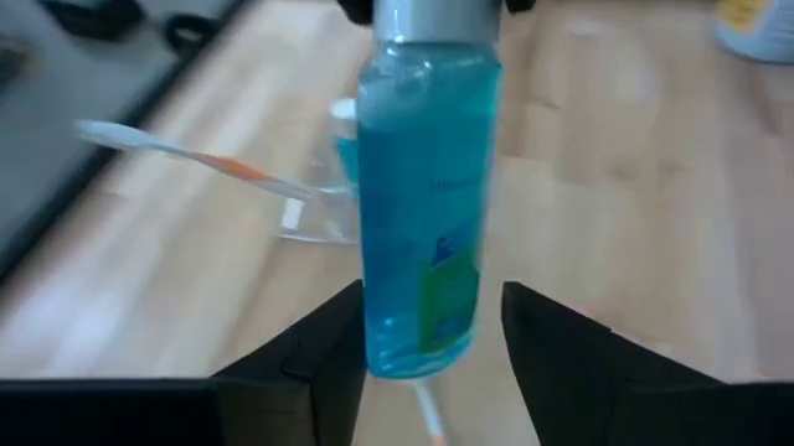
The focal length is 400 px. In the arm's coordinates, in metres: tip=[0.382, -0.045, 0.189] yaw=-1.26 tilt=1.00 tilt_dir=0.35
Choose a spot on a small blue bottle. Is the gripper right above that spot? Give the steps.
Small blue bottle: at (431, 73)
Where the gripper would land: (437, 296)
Offset right in the image: about -0.001 m
Offset up in the image: about 0.008 m
Image right, in the arm's axes = (cos(yaw), sin(yaw)) = (cos(-1.26), sin(-1.26)) = (0.306, -0.952)
Image up, in the arm's axes = (-sin(yaw), cos(yaw)) = (0.952, 0.306)
Move = offset right * image right + offset up * image up = -0.001 * (0.306, -0.952) + 0.008 * (0.952, 0.306) = (0.007, 0.003) m
Target = tip + move = (0.382, -0.045) + (0.007, 0.003) = (0.389, -0.042) m
Length of the move = sqrt(0.007^2 + 0.003^2) = 0.008 m
Lined up (within 0.02 m)? 0.008 < 0.02, so yes
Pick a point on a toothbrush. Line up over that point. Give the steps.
Toothbrush: at (114, 135)
Where the gripper would land: (437, 296)
Offset right in the image: about -0.169 m
Offset up in the image: about 0.121 m
Image right, in the arm's axes = (cos(yaw), sin(yaw)) = (cos(-1.26), sin(-1.26)) = (0.306, -0.952)
Image up, in the arm's axes = (-sin(yaw), cos(yaw)) = (0.952, 0.306)
Move = offset right * image right + offset up * image up = -0.169 * (0.306, -0.952) + 0.121 * (0.952, 0.306) = (0.063, 0.198) m
Target = tip + move = (0.382, -0.045) + (0.063, 0.198) = (0.445, 0.153) m
Length of the move = sqrt(0.063^2 + 0.198^2) = 0.208 m
Lined up before moving (within 0.02 m)? 0.208 >= 0.02, so no
